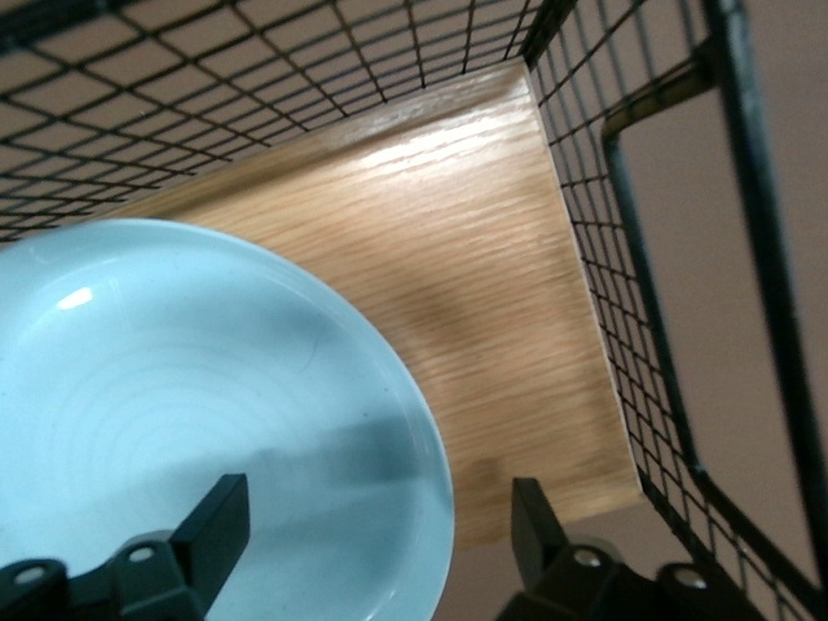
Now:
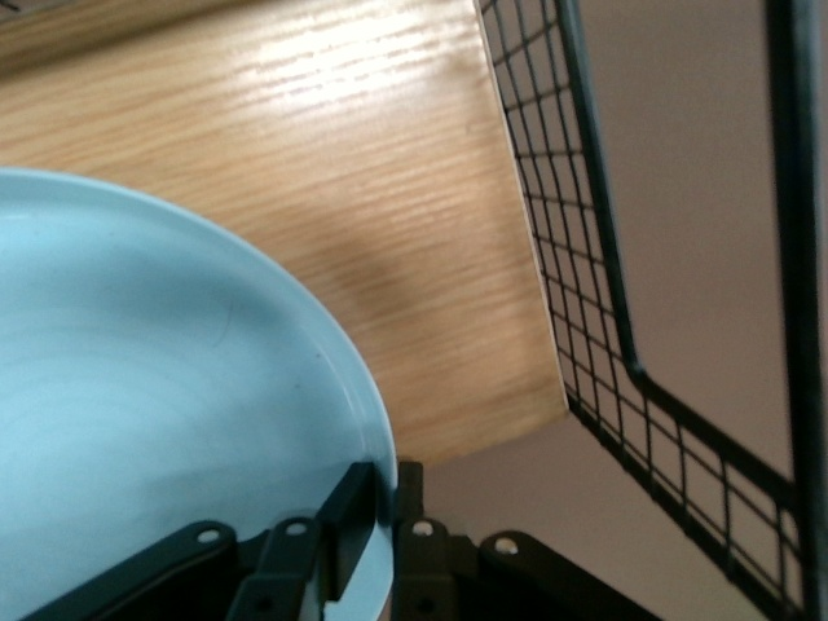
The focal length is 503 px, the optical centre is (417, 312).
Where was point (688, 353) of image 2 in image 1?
hidden
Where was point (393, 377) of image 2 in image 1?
[474, 456]
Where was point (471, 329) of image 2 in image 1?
[545, 415]
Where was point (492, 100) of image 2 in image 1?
[561, 215]
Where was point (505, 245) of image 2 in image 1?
[575, 340]
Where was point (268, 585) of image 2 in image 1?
on the gripper
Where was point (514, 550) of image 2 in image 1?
on the gripper
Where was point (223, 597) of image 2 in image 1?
on the gripper
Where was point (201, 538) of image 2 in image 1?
on the gripper
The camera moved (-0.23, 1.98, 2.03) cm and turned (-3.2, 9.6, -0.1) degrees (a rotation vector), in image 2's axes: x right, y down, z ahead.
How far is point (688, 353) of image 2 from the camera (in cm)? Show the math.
Same point in image 1: hidden, so can't triangulate
Depth by eye ~ 38.2 cm
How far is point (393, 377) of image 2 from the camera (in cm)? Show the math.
Same point in image 1: (474, 456)
Lens distortion: small
With the camera's turn undone = (474, 456) rotated by (3.2, -9.6, 0.1) degrees = (389, 425)
Disparity in y = 425 - 377 = 48 px
Pixels from centre = 425 - 312 = 113 px
Depth = (focal length * move down - pixels from centre * move ahead) / disparity = (503 * 1.98 - 113 * 2.03) / 48 = (995.94 - 229.39) / 48 = 766.55 / 48 = 16.0 cm
